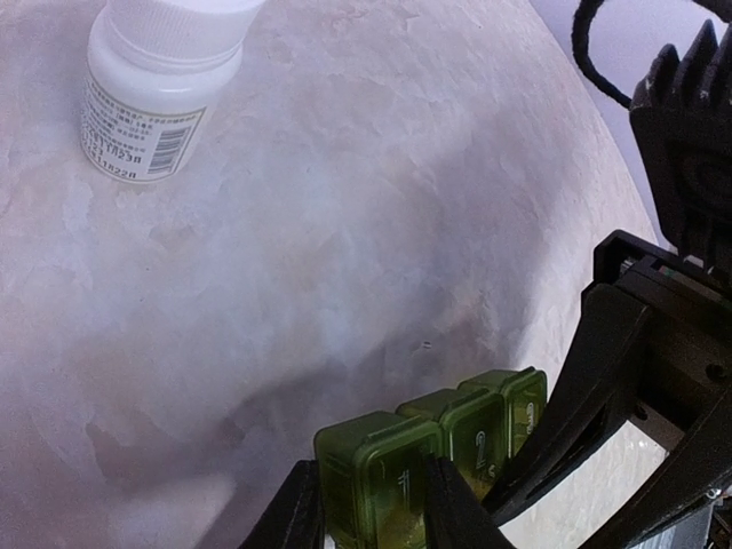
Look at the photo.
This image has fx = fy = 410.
Of the surface at (609,263) and the surface at (72,204), which lies nearer to the camera?
Answer: the surface at (72,204)
I'm wondering how far the surface at (329,339) is from the surface at (609,263).
Answer: approximately 0.101 m
Which has the larger distance to the camera, the surface at (238,40) or the surface at (389,344)?
Answer: the surface at (389,344)
how far is the surface at (157,373) from the surface at (478,408) in real life
Answer: approximately 0.084 m
Say which is nearer to the lens: the surface at (329,339) or the surface at (157,373).
Answer: the surface at (157,373)
At what distance from the camera does the surface at (478,408) appear?
Answer: approximately 0.105 m
